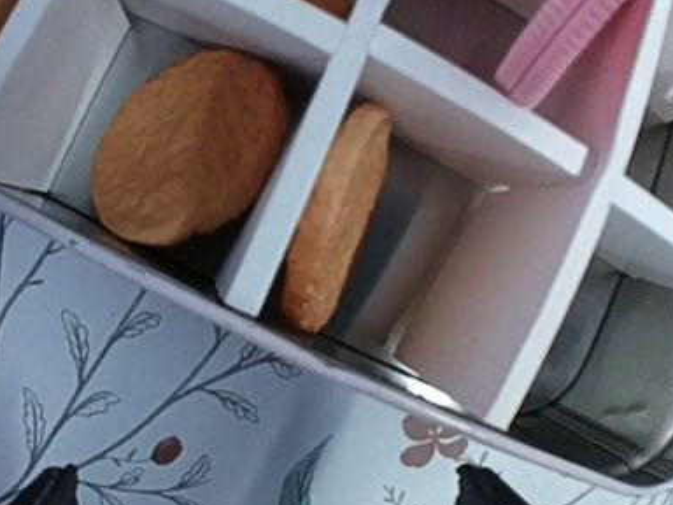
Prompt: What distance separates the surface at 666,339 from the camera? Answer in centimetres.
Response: 11.5

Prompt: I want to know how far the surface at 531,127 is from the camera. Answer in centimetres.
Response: 8.8

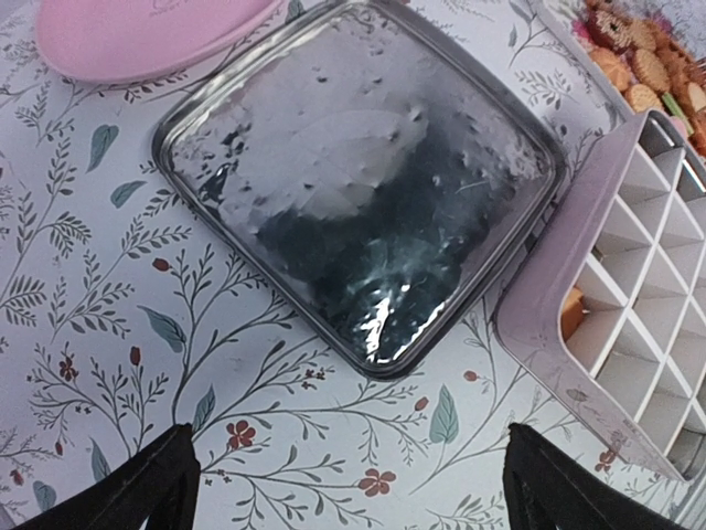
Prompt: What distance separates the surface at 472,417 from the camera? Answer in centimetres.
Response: 18.7

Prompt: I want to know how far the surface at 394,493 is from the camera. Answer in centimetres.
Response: 17.6

